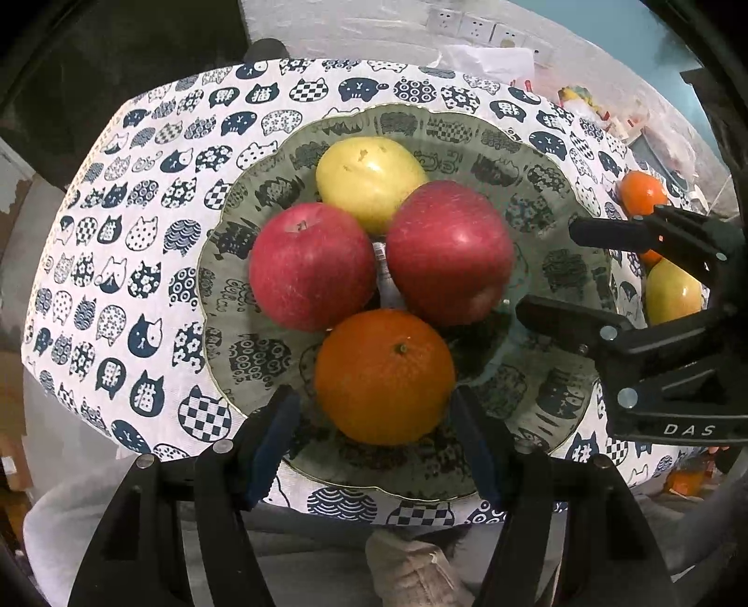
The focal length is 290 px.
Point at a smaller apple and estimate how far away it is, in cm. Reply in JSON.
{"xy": [310, 266], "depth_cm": 12.6}
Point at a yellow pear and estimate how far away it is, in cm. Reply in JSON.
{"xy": [369, 182], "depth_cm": 14.8}
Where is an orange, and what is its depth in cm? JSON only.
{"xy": [384, 373], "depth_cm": 11.0}
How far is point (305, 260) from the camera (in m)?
0.126
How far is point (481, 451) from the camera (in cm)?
7.5
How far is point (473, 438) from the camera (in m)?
0.083
